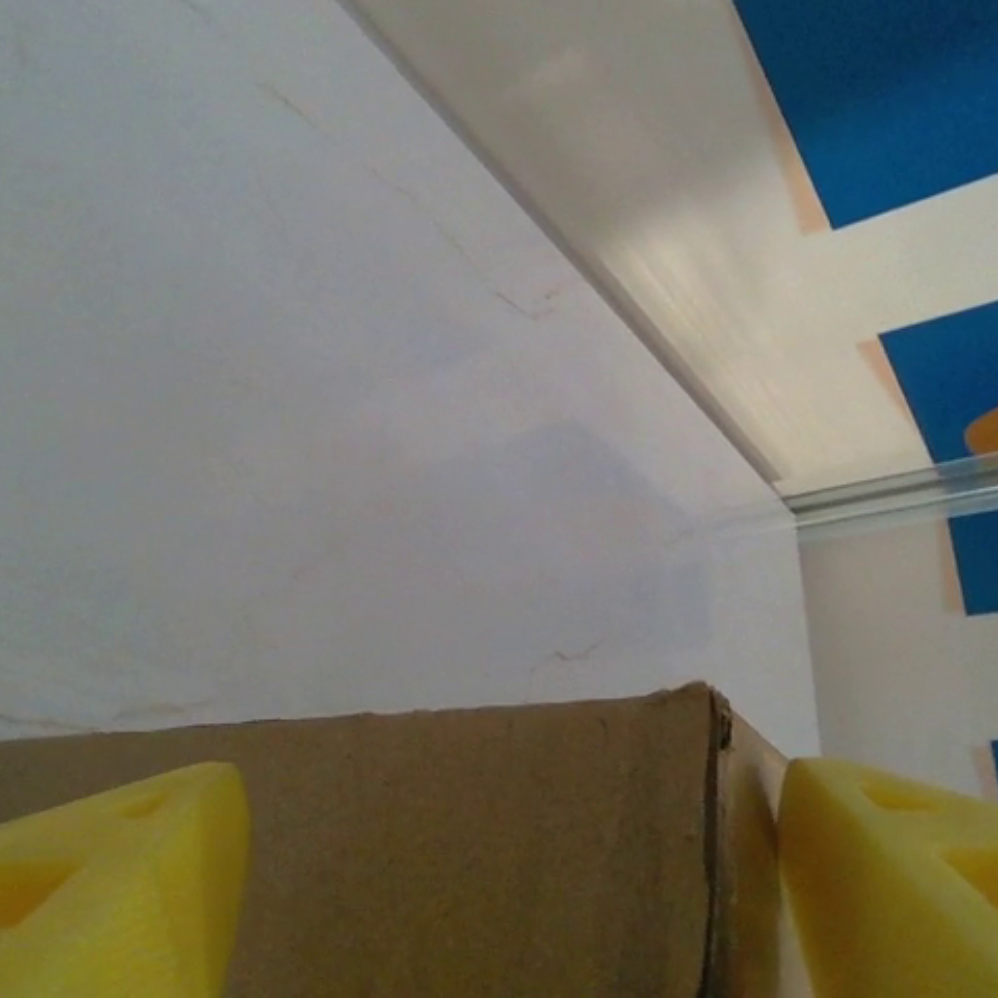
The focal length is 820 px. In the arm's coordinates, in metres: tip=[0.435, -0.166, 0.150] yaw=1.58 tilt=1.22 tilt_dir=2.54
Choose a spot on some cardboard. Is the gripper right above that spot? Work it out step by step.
Cardboard: pixel (500, 851)
Spot straight below the gripper: (511, 802)
Offset right in the image ≈ -0.003 m
Offset up in the image ≈ -0.006 m
Image right, in the arm's axes = (cos(yaw), sin(yaw)) = (cos(1.58), sin(1.58)) = (-0.009, 1.000)
Image up, in the arm's axes = (-sin(yaw), cos(yaw)) = (-1.000, -0.009)
Move = offset right * image right + offset up * image up = -0.003 * (-0.009, 1.000) + (-0.006) * (-1.000, -0.009) = (0.006, -0.003) m
New position = tip + move = (0.435, -0.166) + (0.006, -0.003) = (0.441, -0.169) m
Distance to move = sqrt(0.006^2 + (-0.003)^2) = 0.007 m
Lined up (within 0.02 m)? 0.007 < 0.02, so yes
